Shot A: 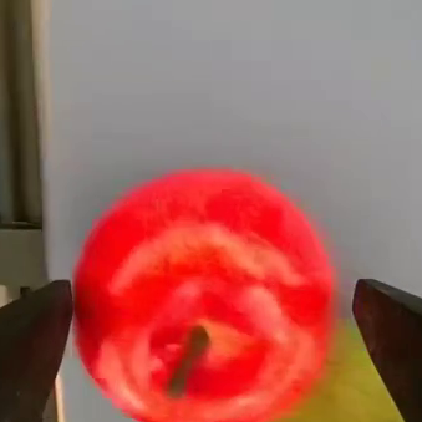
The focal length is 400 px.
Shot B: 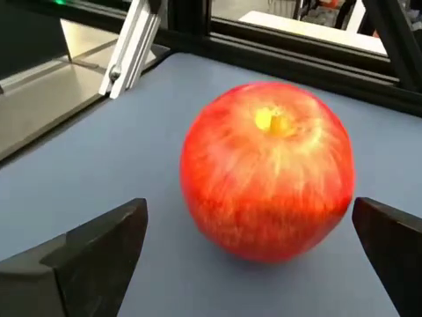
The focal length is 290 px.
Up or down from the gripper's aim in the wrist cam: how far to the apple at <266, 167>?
About 21 mm up.
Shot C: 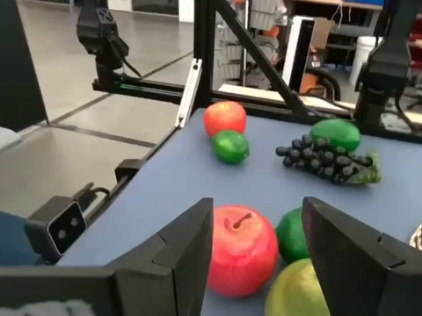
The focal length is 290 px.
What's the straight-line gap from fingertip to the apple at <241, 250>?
135 mm from the fingertips.
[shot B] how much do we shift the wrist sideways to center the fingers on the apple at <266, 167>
4 mm to the right.
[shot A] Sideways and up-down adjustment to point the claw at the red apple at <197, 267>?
About 5 mm to the left and 13 mm up.
